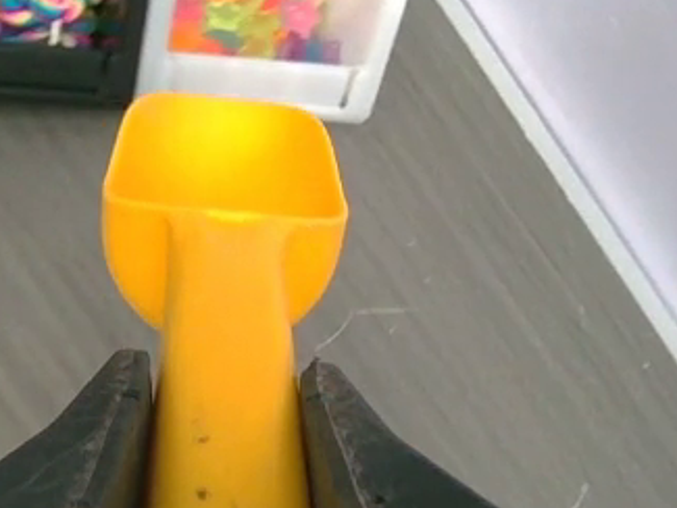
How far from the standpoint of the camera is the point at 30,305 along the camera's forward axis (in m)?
0.391

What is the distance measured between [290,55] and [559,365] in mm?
222

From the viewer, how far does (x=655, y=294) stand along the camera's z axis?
54.9 centimetres

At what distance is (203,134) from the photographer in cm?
16.7

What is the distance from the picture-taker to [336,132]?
483 millimetres

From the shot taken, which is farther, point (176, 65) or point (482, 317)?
point (482, 317)

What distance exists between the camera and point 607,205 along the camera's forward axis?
0.550 meters

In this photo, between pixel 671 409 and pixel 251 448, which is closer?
pixel 251 448

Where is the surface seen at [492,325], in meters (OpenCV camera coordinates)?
(0.081, 0.039, 0.495)

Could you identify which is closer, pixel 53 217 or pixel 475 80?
pixel 53 217

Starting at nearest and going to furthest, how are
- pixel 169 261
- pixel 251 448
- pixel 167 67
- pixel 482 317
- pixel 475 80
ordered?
pixel 251 448
pixel 169 261
pixel 167 67
pixel 482 317
pixel 475 80

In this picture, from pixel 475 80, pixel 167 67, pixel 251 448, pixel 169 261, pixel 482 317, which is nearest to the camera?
pixel 251 448

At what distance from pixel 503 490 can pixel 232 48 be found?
263 mm

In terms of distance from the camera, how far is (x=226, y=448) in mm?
117

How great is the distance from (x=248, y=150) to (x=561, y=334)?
14.90 inches

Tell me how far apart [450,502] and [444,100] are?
1.465ft

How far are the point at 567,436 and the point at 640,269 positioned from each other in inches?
4.57

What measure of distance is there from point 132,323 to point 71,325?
28mm

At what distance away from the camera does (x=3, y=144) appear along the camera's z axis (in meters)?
0.403

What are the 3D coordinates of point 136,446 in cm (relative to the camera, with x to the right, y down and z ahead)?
(-2.5, 2.4, 11.1)

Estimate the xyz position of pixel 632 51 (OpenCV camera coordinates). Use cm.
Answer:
(15.5, -10.8, 49.9)

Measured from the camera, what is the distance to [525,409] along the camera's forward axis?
49.1 cm

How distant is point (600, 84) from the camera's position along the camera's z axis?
0.524 m
